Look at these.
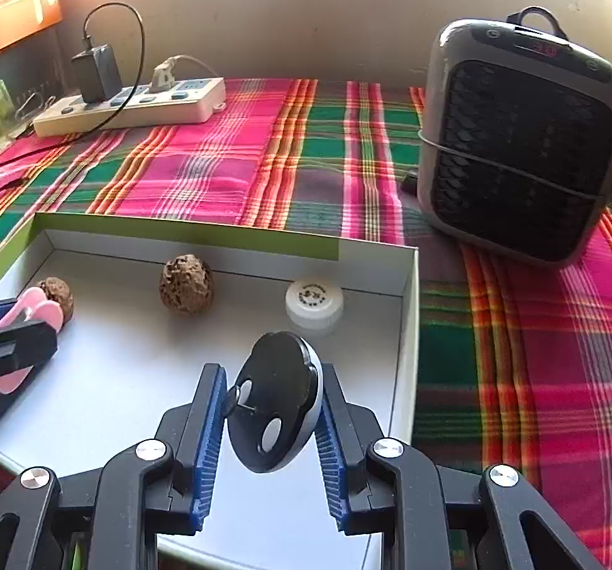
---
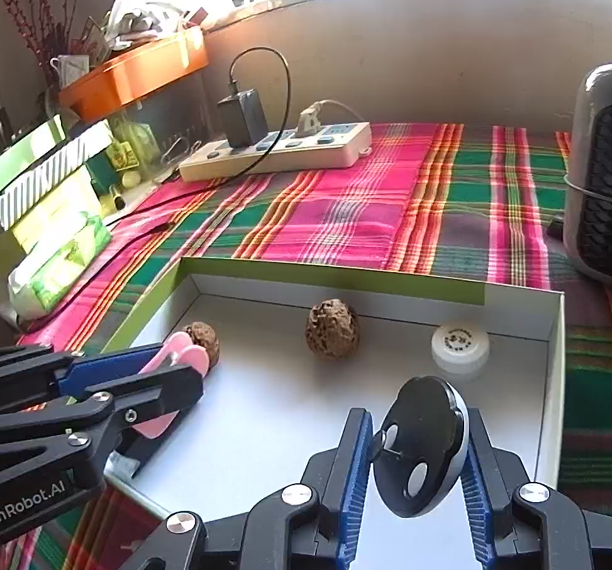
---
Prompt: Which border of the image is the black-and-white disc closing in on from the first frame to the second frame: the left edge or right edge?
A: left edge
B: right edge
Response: B

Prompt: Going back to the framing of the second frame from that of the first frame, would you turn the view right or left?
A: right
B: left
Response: B

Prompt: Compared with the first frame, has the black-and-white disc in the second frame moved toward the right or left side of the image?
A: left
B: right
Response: B

